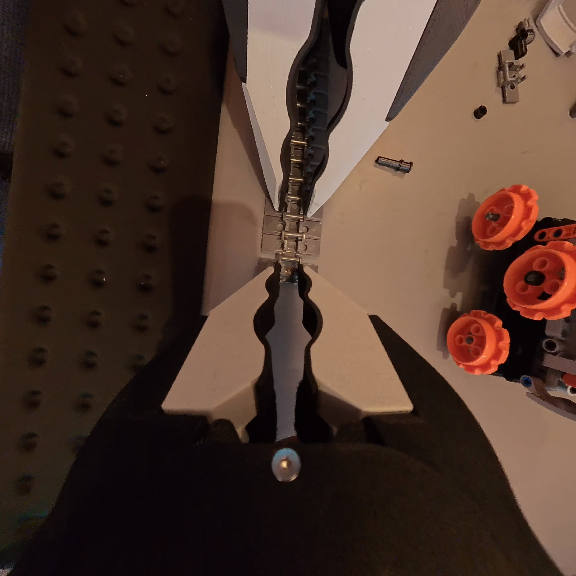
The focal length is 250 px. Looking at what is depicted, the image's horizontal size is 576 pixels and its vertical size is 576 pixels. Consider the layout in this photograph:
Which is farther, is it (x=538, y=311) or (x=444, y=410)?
(x=538, y=311)

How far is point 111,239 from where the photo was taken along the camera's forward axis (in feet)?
0.440

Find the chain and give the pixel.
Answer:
[292,233]

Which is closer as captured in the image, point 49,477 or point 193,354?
point 193,354

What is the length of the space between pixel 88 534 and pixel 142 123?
0.551 feet

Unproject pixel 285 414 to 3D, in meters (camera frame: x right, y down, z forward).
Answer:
(-0.002, 0.083, 0.164)

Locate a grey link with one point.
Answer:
(510, 73)

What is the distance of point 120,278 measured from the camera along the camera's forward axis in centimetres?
13.4

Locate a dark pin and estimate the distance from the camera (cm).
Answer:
(395, 164), 17.2 cm

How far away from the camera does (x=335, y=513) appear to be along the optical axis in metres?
0.043

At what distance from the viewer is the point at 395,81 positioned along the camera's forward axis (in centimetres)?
10.2

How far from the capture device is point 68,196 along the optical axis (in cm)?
13.2

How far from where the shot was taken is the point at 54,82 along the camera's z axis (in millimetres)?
132

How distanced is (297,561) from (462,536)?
27 millimetres

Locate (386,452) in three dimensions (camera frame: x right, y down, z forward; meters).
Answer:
(0.020, 0.034, 0.051)

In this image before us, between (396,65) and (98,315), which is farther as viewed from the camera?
(98,315)

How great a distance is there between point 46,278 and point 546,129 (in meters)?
0.350

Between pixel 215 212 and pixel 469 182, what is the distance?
0.183m

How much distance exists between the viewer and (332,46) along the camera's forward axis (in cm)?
17.0

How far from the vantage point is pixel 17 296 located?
0.419ft
